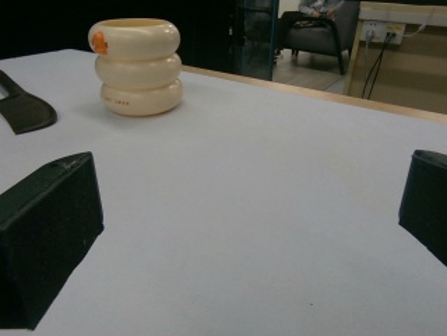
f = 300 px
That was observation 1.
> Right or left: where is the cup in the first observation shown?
left
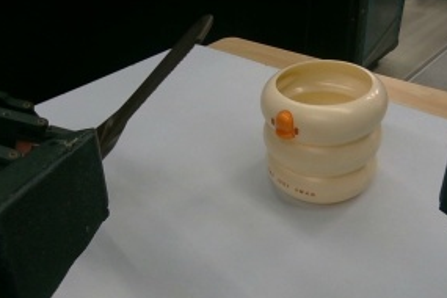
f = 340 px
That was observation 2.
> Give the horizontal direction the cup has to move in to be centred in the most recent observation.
left
